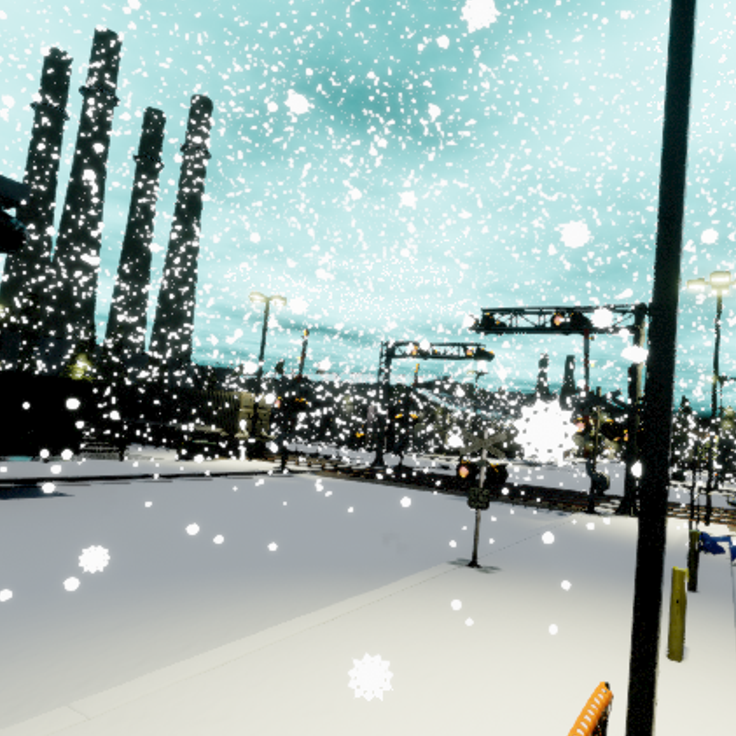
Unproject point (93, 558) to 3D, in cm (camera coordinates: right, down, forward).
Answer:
(-147, 106, 326)

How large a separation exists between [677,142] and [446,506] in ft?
65.3

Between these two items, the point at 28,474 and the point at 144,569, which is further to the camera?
the point at 28,474

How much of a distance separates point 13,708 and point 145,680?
1206 mm

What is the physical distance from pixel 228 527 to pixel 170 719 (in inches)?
409

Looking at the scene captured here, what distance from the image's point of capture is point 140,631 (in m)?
7.72

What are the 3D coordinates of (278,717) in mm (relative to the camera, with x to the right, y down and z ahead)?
(-773, 3186, 5086)

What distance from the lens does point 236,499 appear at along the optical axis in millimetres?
20330

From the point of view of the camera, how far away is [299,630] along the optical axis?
7200 mm

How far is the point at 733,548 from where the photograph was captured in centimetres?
1600

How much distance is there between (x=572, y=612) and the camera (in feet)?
27.8

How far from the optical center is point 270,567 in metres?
11.3

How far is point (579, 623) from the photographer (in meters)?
8.03

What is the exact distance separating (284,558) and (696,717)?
8589 mm

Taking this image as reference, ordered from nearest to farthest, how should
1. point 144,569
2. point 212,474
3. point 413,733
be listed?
point 413,733 → point 144,569 → point 212,474

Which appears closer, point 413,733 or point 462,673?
point 413,733

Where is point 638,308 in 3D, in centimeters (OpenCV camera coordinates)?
(1141, -242, 2220)

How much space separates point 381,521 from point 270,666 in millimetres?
11675

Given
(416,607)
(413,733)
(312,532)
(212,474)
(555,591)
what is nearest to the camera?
(413,733)

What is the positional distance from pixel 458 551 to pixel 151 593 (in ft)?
24.2

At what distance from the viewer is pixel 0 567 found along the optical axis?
10426 millimetres

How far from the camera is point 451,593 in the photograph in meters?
9.23

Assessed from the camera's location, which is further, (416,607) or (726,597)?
(726,597)
